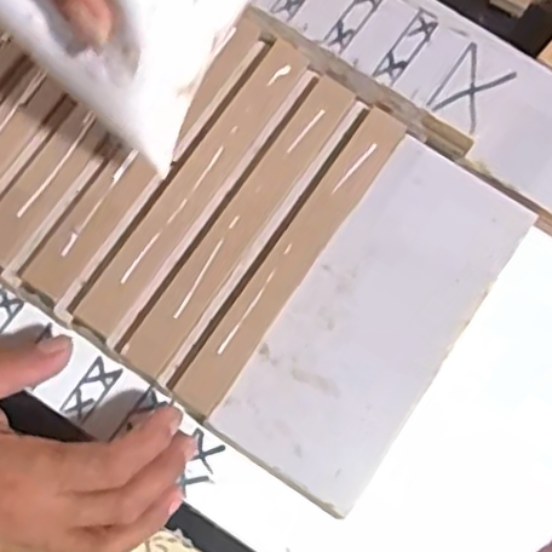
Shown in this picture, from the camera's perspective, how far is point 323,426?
1.207 feet

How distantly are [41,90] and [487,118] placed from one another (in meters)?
0.231

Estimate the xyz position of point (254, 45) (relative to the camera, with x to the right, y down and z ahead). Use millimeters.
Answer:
(-13, -122, 434)

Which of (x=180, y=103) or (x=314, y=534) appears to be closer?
(x=180, y=103)

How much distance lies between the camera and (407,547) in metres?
0.375

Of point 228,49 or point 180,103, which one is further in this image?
point 228,49

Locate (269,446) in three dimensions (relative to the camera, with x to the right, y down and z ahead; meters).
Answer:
(-0.003, 0.081, 0.362)

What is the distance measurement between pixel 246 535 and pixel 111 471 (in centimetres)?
8.1

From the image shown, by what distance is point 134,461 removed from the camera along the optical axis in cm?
32.7

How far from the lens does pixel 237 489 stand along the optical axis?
0.370m

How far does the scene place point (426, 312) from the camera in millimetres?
392

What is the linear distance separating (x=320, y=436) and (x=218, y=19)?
7.46 inches

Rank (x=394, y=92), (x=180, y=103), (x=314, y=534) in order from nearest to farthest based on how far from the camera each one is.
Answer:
(x=180, y=103) → (x=314, y=534) → (x=394, y=92)

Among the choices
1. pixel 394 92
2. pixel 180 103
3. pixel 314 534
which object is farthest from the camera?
pixel 394 92

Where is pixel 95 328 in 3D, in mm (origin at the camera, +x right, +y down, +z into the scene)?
(-87, 25, 363)

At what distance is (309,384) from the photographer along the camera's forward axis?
0.373m

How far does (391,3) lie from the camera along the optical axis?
0.432 meters

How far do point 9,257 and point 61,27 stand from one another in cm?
11.9

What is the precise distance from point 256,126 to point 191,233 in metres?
0.066

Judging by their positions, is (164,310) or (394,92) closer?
(164,310)

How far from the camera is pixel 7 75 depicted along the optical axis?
40.1cm

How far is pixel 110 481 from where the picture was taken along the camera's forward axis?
0.324m

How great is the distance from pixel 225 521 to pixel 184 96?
0.196 metres
